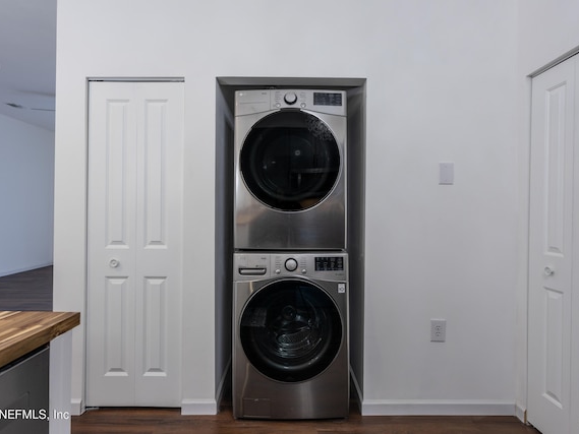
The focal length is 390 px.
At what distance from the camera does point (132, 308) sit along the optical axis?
2.26 meters

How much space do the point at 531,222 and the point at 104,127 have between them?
2.47 meters

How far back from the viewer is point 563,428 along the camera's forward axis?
75.1 inches

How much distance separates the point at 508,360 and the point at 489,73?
1.65 meters

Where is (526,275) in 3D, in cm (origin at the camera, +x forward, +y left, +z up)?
(220, -132, -33)

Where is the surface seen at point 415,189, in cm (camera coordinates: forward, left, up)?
(226, -73, 16)

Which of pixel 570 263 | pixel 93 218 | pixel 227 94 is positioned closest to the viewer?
pixel 570 263

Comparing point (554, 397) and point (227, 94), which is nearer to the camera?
point (554, 397)

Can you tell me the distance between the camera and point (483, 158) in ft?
7.42

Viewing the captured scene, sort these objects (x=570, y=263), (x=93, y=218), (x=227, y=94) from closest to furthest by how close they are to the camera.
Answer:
1. (x=570, y=263)
2. (x=93, y=218)
3. (x=227, y=94)

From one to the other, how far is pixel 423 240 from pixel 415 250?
0.25 feet

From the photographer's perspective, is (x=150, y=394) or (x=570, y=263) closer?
(x=570, y=263)

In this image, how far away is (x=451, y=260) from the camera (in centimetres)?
226

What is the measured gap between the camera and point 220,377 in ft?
7.87

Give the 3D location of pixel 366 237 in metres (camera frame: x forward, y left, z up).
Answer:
(2.26, -0.45, -0.12)

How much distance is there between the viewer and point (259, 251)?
2.22m

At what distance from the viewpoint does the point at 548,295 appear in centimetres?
204

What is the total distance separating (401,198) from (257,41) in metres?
1.22

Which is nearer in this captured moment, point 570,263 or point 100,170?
point 570,263

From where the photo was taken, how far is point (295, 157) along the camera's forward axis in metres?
2.22

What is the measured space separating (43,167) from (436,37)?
25.2 feet

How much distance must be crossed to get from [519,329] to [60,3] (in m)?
3.20

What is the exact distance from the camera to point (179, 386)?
2.27m
